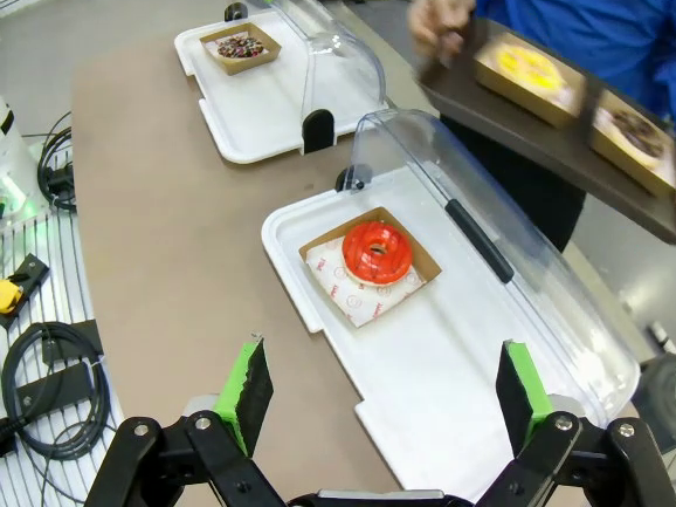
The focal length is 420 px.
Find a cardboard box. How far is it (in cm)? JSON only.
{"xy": [232, 67], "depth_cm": 74.5}
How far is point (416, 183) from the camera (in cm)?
65.9
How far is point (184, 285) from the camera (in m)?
0.511
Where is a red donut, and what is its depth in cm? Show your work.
Pixel: (378, 255)
Edges: (343, 253), (412, 253)
Apparent span = 412 - 343 = 69 px
Actual span: about 9.0 cm
Distance = focal length * actual span / apparent span = 420 * 9.0 / 69 = 54.8 cm
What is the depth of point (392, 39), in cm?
258.3
